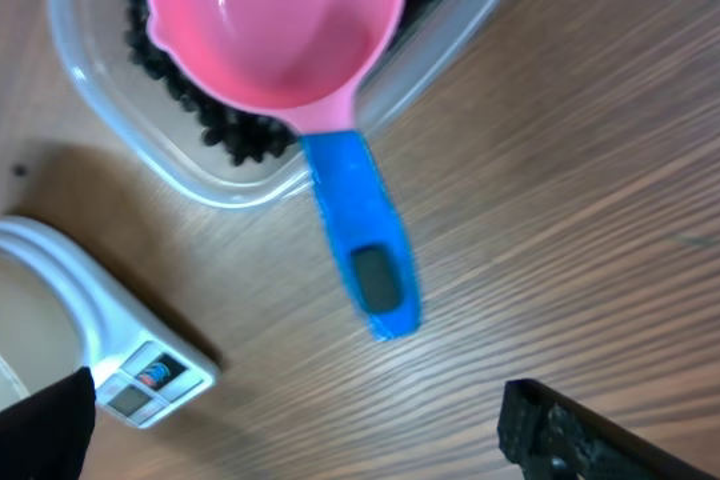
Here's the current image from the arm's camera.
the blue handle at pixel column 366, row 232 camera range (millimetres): 138
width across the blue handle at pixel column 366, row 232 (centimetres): 2.4
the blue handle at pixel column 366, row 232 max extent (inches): 2.7
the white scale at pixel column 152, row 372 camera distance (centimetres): 35.7
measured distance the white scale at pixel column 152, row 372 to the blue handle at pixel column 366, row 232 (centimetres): 28.6
